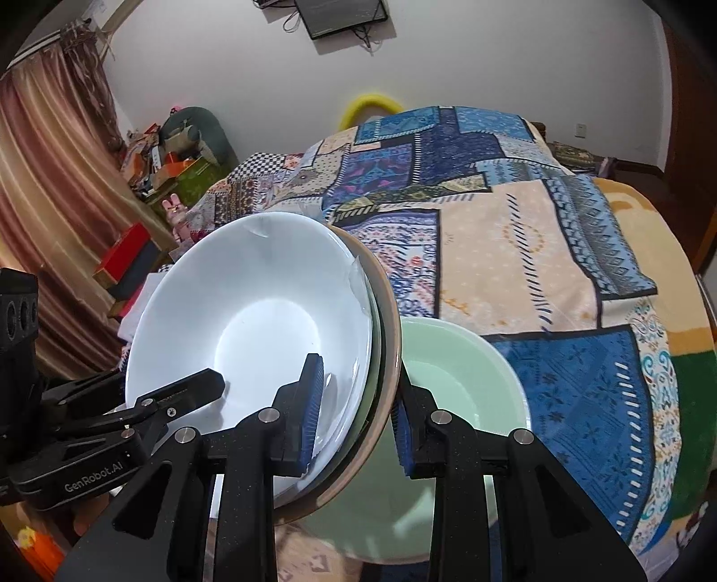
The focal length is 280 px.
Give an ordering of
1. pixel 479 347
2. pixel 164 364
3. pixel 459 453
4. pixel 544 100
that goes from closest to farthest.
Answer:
pixel 459 453
pixel 164 364
pixel 479 347
pixel 544 100

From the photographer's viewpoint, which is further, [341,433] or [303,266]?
[303,266]

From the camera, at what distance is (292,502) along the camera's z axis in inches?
2.95

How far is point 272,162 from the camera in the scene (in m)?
0.917

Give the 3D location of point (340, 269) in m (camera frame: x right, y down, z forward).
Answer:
(-0.004, -0.012, 0.117)

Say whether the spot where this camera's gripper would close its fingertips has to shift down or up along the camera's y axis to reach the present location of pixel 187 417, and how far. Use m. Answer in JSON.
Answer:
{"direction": "down", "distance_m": 0.035}

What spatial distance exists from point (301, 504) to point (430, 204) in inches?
14.02

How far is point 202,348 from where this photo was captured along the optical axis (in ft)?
0.515

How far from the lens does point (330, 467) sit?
77 mm

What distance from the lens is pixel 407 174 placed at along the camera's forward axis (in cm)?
57.4

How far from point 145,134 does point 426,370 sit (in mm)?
2209

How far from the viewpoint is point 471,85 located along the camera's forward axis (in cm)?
102.7

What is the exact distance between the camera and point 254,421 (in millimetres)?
73

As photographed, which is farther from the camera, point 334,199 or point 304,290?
point 334,199

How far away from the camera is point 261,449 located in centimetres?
6.2

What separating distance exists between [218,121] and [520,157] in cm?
168.4

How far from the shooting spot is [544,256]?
25.5cm

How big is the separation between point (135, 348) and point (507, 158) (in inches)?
23.91

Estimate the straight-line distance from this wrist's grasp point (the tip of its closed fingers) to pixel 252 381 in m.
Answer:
0.059

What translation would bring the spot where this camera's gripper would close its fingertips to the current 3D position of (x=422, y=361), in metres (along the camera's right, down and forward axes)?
(0.057, 0.015, 0.084)

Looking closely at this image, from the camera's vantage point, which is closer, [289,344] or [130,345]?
[289,344]

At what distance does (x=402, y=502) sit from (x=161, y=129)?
2.107 meters

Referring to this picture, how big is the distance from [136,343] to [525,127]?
2.798 feet

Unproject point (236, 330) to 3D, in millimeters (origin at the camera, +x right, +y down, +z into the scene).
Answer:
(-71, 20, 161)

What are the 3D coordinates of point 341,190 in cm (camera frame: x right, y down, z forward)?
(-2.2, -24.5, 60.2)

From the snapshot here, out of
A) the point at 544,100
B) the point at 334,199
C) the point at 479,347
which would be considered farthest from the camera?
the point at 544,100

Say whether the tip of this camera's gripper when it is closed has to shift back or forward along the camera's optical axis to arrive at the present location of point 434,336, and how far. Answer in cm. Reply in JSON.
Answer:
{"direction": "forward", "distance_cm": 8.4}
